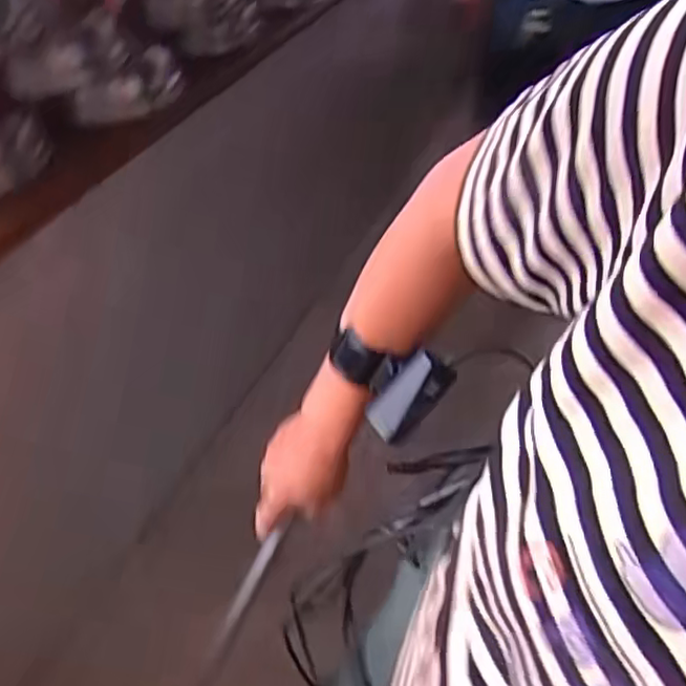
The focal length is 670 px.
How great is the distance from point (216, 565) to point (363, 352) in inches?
26.18

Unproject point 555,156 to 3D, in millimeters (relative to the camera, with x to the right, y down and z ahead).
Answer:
(89, -79, 284)

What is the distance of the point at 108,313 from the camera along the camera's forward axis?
852 millimetres

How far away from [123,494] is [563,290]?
33.06 inches

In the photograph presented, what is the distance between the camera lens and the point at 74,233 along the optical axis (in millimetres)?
760

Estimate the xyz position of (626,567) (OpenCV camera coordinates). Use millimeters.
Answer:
(93, 74, 223)

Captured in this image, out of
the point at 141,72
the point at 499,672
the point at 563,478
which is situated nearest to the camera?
the point at 563,478

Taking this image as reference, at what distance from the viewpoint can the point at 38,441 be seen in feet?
3.06

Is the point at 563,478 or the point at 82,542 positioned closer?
the point at 563,478

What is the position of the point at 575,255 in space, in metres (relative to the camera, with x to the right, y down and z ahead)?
(0.098, -0.037, 0.286)

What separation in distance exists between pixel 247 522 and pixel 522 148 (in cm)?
84.8

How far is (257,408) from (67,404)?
26.5 centimetres

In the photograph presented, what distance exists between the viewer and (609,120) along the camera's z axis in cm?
25.4

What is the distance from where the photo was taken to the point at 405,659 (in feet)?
1.40

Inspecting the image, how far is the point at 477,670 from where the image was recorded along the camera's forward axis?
12.36 inches

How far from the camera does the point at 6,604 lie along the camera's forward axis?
0.94 metres

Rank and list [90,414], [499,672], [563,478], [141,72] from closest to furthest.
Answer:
[563,478] → [499,672] → [141,72] → [90,414]

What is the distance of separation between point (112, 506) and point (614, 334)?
90.3 centimetres

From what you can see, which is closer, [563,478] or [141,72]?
[563,478]

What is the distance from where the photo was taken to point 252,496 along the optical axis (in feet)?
3.36

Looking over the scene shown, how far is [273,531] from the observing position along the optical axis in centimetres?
61.1

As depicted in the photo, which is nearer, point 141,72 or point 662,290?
point 662,290

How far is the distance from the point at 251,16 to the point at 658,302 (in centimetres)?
95.0
